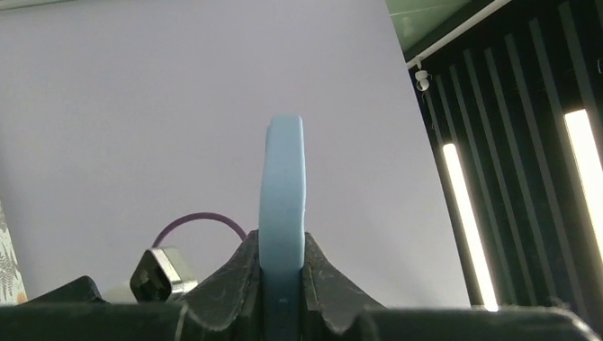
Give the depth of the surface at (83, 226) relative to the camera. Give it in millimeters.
The camera is 774 mm from the surface at (83, 226).

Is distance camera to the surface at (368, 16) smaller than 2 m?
Yes.

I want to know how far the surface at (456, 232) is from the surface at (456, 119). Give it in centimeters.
I get 82.4 cm.

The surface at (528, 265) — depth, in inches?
The surface at (528, 265) sits about 91.3 in away.

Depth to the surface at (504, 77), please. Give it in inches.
That's 85.2 in.

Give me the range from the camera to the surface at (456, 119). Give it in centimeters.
260.0 cm from the camera.

